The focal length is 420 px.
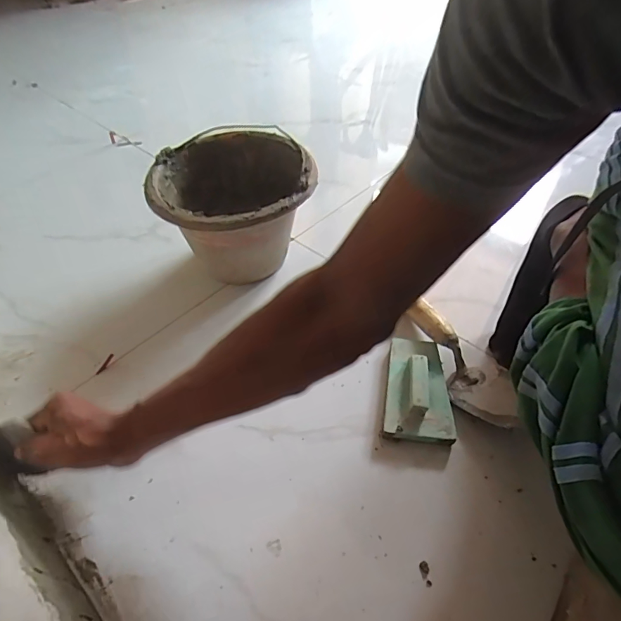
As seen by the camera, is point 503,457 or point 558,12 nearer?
point 558,12

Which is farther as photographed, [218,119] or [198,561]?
[218,119]

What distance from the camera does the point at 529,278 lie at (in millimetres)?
615

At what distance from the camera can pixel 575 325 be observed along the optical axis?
0.363 meters

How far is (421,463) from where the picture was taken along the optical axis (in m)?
0.496

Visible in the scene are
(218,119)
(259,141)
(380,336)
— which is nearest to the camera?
(380,336)

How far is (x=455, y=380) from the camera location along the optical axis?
57.2cm

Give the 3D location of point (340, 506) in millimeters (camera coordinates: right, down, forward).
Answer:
(33, 224, 461)

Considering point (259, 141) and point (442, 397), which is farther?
point (259, 141)

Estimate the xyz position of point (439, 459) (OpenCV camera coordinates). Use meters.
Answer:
(0.152, 0.180, 0.497)

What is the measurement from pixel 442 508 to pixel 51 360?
0.575m

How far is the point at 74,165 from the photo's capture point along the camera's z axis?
984 millimetres

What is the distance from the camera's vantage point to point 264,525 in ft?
1.472

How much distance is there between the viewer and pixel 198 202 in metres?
0.707

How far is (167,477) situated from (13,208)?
75.7 cm

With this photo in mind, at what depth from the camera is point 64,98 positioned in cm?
128.5

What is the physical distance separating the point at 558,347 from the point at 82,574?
0.519m

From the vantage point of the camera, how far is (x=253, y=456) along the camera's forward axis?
1.647ft

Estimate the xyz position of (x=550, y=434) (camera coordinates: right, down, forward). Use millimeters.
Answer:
(180, 96, 322)

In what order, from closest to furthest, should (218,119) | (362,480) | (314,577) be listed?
(314,577), (362,480), (218,119)

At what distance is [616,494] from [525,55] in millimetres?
257

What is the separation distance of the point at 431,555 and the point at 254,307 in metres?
0.442

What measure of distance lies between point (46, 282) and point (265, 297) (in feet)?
1.244
